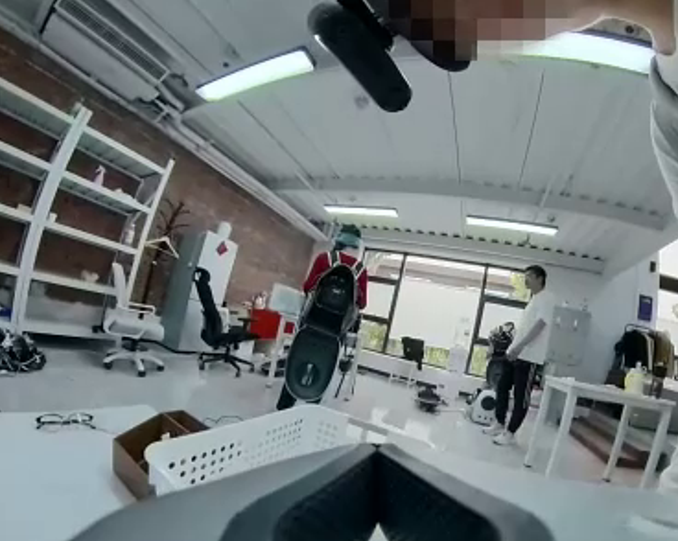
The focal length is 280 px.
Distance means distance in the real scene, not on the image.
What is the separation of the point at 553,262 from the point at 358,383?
3.96 metres

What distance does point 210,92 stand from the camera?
2270mm

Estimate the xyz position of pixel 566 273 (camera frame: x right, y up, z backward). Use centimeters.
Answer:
(391.8, 5.5, -392.1)

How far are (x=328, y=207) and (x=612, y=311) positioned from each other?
16.820 feet

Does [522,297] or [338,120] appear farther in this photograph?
[522,297]

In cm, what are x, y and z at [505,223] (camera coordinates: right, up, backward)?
(205.2, 63.4, -310.9)

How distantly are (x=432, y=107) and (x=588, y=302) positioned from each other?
13.497 ft

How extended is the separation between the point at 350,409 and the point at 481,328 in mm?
3090

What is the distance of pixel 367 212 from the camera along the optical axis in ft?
13.65

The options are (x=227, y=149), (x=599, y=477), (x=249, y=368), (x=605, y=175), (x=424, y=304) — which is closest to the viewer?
(x=599, y=477)

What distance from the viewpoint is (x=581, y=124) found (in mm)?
1746

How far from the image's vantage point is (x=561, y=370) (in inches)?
132.47

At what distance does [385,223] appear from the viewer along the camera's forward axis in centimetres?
535.4

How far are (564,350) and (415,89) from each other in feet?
13.45

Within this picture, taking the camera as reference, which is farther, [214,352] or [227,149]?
[227,149]

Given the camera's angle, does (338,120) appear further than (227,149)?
No

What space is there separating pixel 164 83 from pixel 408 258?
467.5 cm

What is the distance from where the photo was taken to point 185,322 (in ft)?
10.22

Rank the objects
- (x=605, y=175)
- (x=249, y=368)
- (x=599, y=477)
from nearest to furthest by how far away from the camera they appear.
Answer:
(x=599, y=477) → (x=605, y=175) → (x=249, y=368)

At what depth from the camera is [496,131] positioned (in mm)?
2295

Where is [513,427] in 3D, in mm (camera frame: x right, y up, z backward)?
(1699, -1531, -2142)

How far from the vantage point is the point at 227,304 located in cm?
434.9

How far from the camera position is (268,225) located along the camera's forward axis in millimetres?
4996
